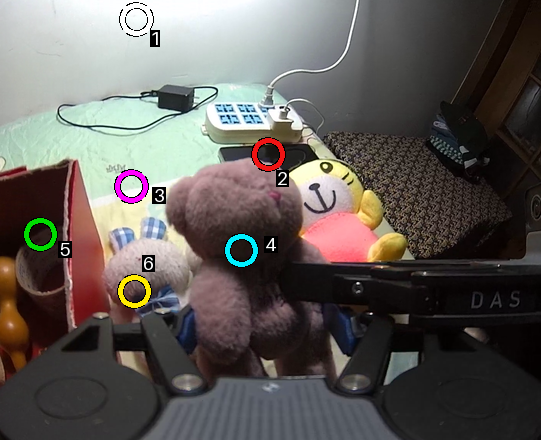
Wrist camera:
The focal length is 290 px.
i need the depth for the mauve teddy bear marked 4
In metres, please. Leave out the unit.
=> 0.139
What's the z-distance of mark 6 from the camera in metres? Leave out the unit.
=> 0.218
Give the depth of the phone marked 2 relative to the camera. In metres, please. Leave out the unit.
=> 0.470
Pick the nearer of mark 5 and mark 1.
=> mark 5
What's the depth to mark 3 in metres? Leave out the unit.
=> 0.366
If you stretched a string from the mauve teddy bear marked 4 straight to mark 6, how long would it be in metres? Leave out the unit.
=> 0.136
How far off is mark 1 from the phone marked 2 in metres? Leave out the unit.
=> 0.387
